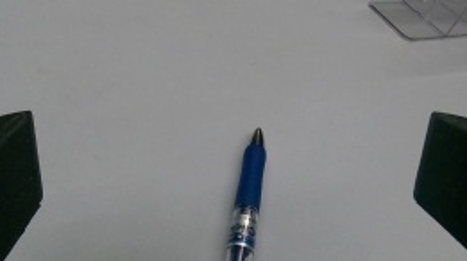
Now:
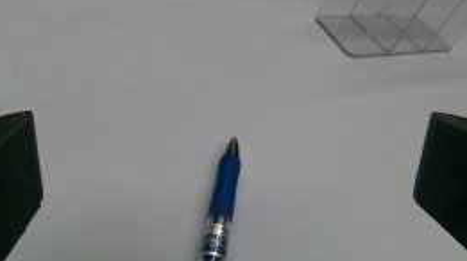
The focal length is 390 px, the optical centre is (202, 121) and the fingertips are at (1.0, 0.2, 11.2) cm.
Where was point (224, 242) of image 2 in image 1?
[252, 232]
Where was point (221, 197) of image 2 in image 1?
[247, 188]
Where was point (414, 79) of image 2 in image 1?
out of view
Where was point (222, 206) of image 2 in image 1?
[249, 197]
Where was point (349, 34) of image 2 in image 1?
[405, 19]
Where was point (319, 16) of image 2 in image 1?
[373, 2]
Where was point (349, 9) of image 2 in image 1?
out of view
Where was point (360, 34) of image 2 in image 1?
[416, 19]
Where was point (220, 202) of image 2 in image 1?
[247, 193]
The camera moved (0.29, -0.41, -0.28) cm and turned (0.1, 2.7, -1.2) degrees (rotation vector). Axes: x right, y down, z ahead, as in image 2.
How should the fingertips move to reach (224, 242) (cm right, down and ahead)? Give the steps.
In image 1: (252, 232)
Lens distortion: small
With the camera's turn undone = (252, 232) rotated by (-0.1, -2.7, 1.2) degrees = (231, 233)
Shift in y = 233 - 242 = -9 px, too small to triangulate
Depth by eye ≈ 17.2 cm
Right of the camera = (x - centre x) · depth / focal length = (224 - 202) · 17.2 / 390 = 1.0 cm
Down from the camera = (y - centre y) · depth / focal length = (242 - 121) · 17.2 / 390 = 5.3 cm
Offset = (right, down, depth) - fingertips = (1.0, 5.3, 17.2) - (1.0, 0.2, 11.2) = (0.0, 5.1, 6.0) cm
Between the fingers? no
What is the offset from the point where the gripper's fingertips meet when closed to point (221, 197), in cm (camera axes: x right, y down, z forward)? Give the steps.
In image 1: (247, 188)
Lens distortion: small
With the camera's turn undone = (247, 188) rotated by (-0.1, -2.7, 1.2) degrees = (227, 189)
Shift in y = 189 - 197 = -8 px, too small to triangulate
Depth by eye ≈ 18.9 cm
Right of the camera = (x - centre x) · depth / focal length = (221 - 202) · 18.9 / 390 = 0.9 cm
Down from the camera = (y - centre y) · depth / focal length = (197 - 121) · 18.9 / 390 = 3.7 cm
Offset = (right, down, depth) - fingertips = (0.9, 3.7, 18.9) - (1.0, 0.2, 11.2) = (-0.1, 3.5, 7.7) cm
Between the fingers? no
